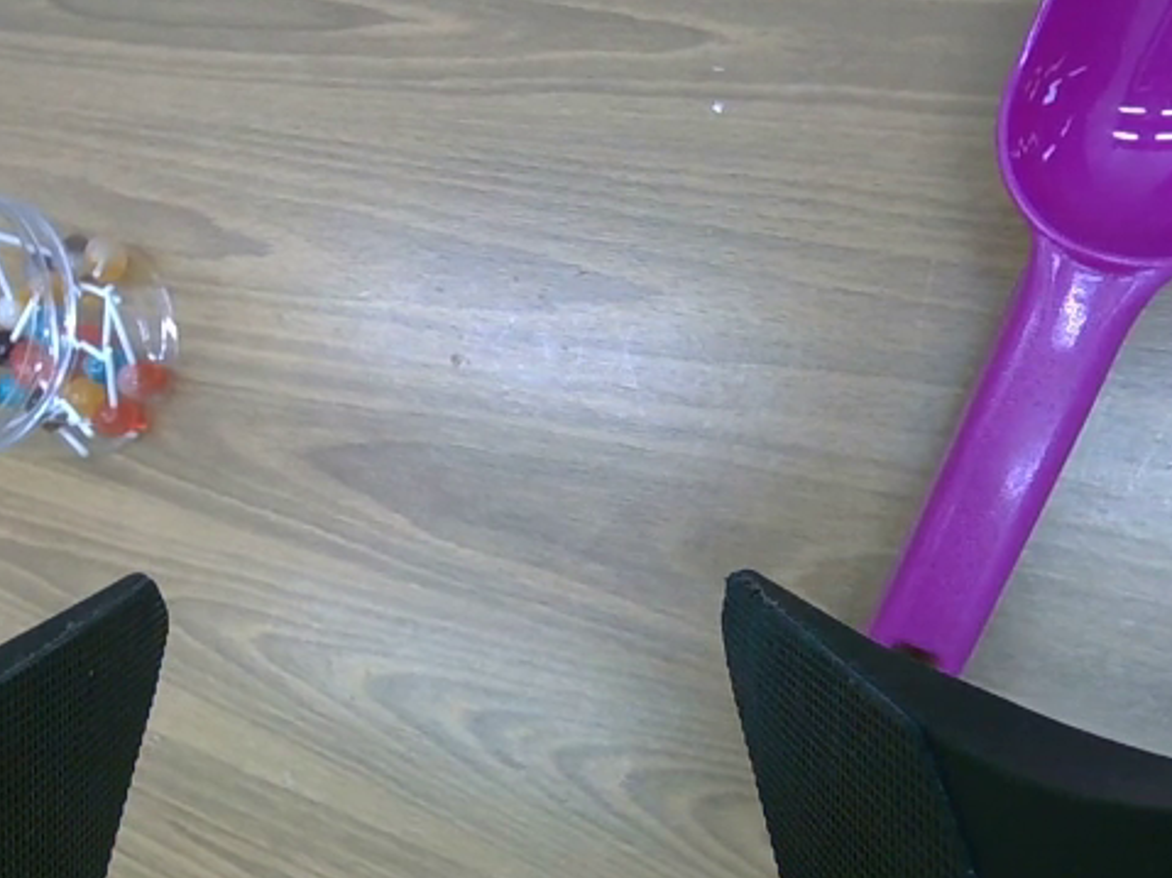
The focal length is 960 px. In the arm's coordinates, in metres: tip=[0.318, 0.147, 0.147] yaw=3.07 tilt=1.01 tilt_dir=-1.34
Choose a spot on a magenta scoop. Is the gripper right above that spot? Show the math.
Magenta scoop: pixel (1124, 130)
Where the gripper would land: (654, 566)
Offset right in the picture ~ 0.113 m
Offset up in the picture ~ 0.098 m
Picture right, in the arm's axes = (cos(yaw), sin(yaw)) = (cos(3.07), sin(3.07)) = (-0.997, 0.072)
Picture up, in the arm's axes = (-sin(yaw), cos(yaw)) = (-0.072, -0.997)
Move = offset right * picture right + offset up * picture up = 0.113 * (-0.997, 0.072) + 0.098 * (-0.072, -0.997) = (-0.120, -0.090) m
New position = tip + move = (0.318, 0.147) + (-0.120, -0.090) = (0.198, 0.057) m
Length of the move = sqrt((-0.120)**2 + (-0.090)**2) = 0.150 m
Lined up (within 0.02 m)? 0.150 >= 0.02, so no
